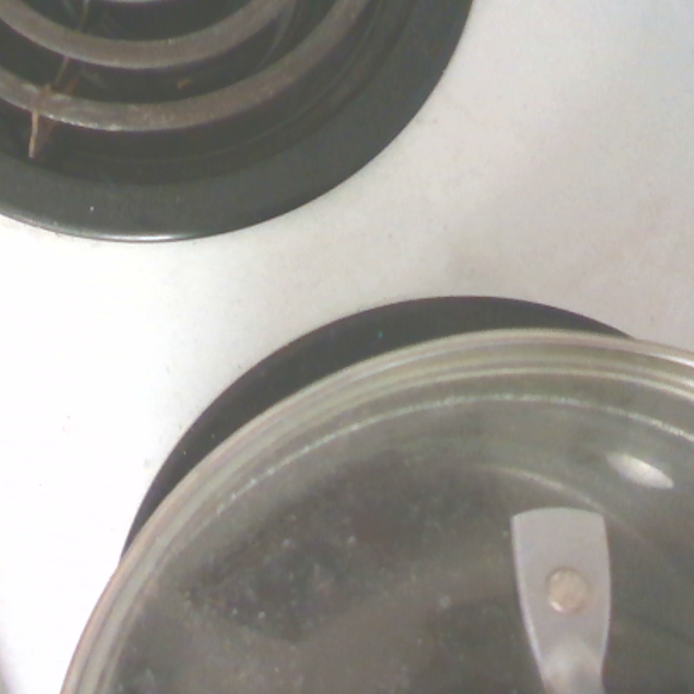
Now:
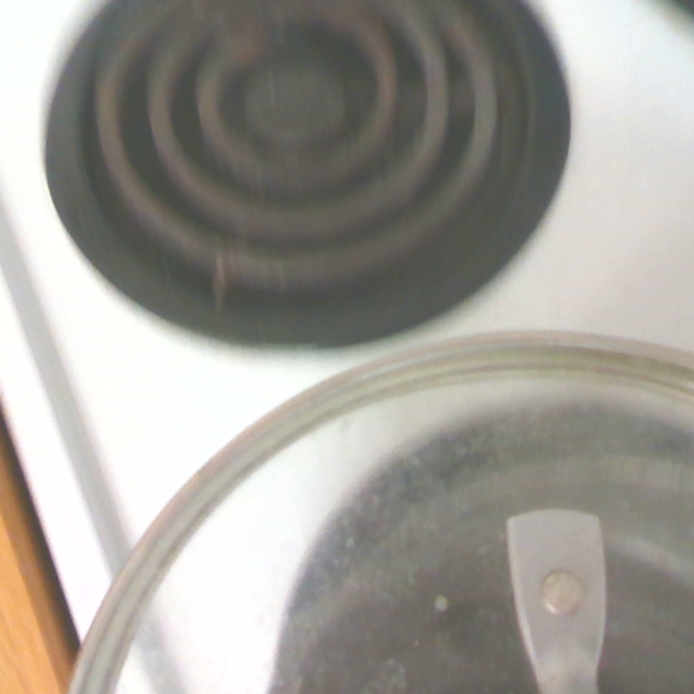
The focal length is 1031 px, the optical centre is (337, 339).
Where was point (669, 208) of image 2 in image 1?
[596, 57]
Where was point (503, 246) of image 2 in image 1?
[397, 100]
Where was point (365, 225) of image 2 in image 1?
[225, 69]
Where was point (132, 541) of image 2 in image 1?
out of view
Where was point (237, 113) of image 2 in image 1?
out of view
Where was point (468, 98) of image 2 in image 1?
out of view
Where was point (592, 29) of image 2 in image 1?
out of view
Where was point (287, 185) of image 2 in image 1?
[124, 12]
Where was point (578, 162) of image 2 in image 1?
out of view
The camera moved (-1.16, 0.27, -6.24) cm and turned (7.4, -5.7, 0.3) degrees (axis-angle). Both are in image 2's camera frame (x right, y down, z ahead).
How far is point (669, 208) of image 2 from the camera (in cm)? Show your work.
In image 1: (596, 57)
Lens distortion: small
With the camera's turn undone = (596, 57) rotated by (-7.4, 5.7, -0.3) degrees = (699, 188)
Parallax in x = 699 − 669 = 30 px
Pixels from centre = 699 − 337 = 362 px
Depth = (focal length × move right − pixels from centre × move ahead) / parallax = (1031 × (-1.16) − 362 × (-6.24)) / 30 = (-1195.96 − (-2258.88)) / 30 = 1062.92 / 30 = 35.4 cm
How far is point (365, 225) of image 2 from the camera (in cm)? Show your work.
In image 1: (225, 69)
Lens distortion: small
With the camera's turn undone = (225, 69) rotated by (-7.4, 5.7, -0.3) degrees = (329, 209)
Parallax in x = 329 − 365 = -36 px
Pixels from centre = 329 − 337 = -8 px
Depth = (focal length × move right − pixels from centre × move ahead) / parallax = (1031 × (-1.16) − (-8) × (-6.24)) / (-36) = (-1195.96 − 49.92) / (-36) = -1245.88 / (-36) = 34.6 cm
